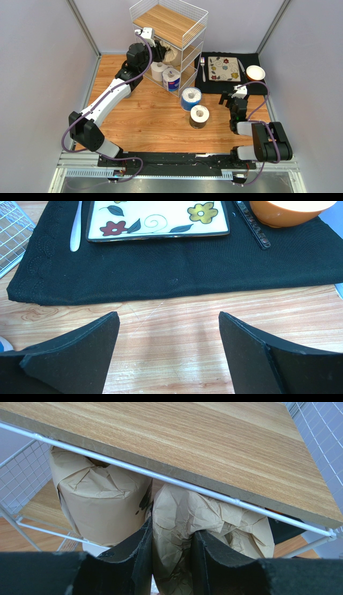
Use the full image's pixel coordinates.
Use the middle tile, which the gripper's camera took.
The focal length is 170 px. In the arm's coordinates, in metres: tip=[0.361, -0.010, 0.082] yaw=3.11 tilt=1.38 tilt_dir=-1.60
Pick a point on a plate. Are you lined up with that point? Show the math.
Plate: pixel (157, 217)
Spot straight below the gripper: (169, 337)
Gap right in the image ≈ -0.020 m
Gap up in the image ≈ 0.187 m
Image right, in the arm's axes = (cos(yaw), sin(yaw)) = (cos(3.11), sin(3.11)) = (-1.000, 0.032)
Image up, in the arm's axes = (-sin(yaw), cos(yaw)) = (-0.032, -1.000)
Move = gap right · image right + gap up · image up = -0.020 · (-1.000, 0.032) + 0.187 · (-0.032, -1.000) = (0.014, -0.188) m
Target = tip + move = (0.361, -0.010) + (0.014, -0.188) = (0.375, -0.198) m
Length of the move = √(0.014² + (-0.188)²) = 0.189 m
Lined up (within 0.02 m)? 0.189 ≥ 0.02, so no
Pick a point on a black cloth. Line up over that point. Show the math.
Black cloth: pixel (181, 277)
Spot straight below the gripper: (169, 337)
Gap right in the image ≈ 0.016 m
Gap up in the image ≈ 0.076 m
Image right, in the arm's axes = (cos(yaw), sin(yaw)) = (cos(3.11), sin(3.11)) = (-1.000, 0.032)
Image up, in the arm's axes = (-sin(yaw), cos(yaw)) = (-0.032, -1.000)
Move = gap right · image right + gap up · image up = 0.016 · (-1.000, 0.032) + 0.076 · (-0.032, -1.000) = (-0.018, -0.075) m
Target = tip + move = (0.361, -0.010) + (-0.018, -0.075) = (0.343, -0.085) m
Length of the move = √((-0.018)² + (-0.075)²) = 0.077 m
Lined up already (within 0.02 m)? 0.077 ≥ 0.02, so no
